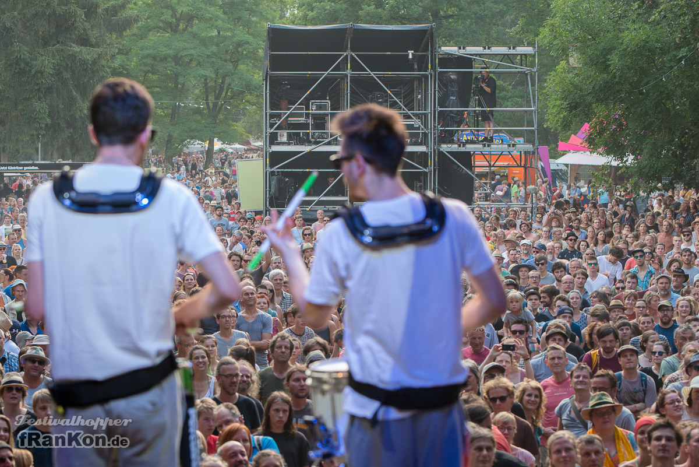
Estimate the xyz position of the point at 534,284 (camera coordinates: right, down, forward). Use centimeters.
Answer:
(270, 75, 1223)

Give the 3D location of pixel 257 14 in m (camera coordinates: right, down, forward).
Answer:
(-4.73, -11.30, 43.28)

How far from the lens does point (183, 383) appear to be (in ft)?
8.92

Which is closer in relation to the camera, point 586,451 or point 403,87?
point 586,451

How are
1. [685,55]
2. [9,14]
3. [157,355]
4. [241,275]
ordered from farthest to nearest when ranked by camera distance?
[9,14], [685,55], [241,275], [157,355]

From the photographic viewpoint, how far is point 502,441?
6059mm

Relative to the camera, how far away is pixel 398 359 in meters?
2.55

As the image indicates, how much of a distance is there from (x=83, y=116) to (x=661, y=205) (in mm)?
22647

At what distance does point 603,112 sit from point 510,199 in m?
12.8

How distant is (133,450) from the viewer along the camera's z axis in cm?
252

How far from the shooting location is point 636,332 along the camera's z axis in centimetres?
949

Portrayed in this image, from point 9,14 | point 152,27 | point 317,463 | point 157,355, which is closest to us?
point 157,355

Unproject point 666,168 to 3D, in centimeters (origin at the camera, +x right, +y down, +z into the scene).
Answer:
(627, -129, 1662)

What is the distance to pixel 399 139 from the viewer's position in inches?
105

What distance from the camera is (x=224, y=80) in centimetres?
4319

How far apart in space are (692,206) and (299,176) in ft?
29.1

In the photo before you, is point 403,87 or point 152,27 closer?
point 403,87

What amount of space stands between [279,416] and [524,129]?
47.6 ft

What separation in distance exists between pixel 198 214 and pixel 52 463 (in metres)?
4.22

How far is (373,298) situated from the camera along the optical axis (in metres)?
2.57

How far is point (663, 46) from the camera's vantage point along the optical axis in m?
15.9

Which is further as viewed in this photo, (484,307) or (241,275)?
(241,275)

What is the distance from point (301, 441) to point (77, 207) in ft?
14.3
